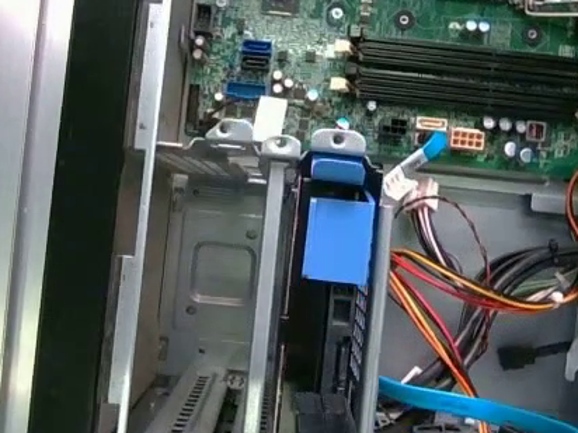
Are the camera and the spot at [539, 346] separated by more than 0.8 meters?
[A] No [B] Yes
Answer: A
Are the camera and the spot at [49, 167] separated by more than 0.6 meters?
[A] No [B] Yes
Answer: A
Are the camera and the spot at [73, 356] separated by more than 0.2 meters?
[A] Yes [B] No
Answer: B
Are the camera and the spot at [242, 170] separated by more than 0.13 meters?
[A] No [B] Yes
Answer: B
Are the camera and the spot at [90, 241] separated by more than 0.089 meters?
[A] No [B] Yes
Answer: B
